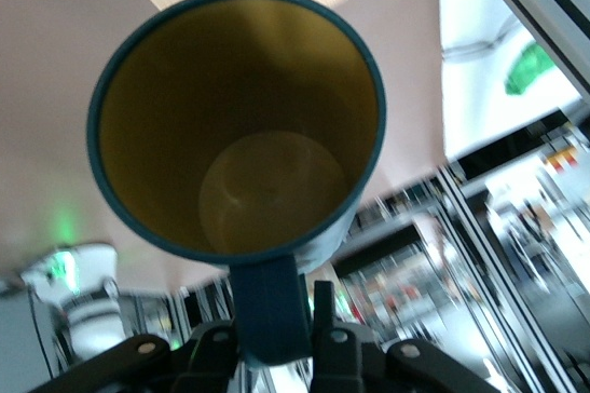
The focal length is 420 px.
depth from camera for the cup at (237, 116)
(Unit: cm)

18.4

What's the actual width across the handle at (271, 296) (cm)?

1.9

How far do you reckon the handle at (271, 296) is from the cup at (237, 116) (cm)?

9.6

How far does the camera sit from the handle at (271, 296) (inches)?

4.3

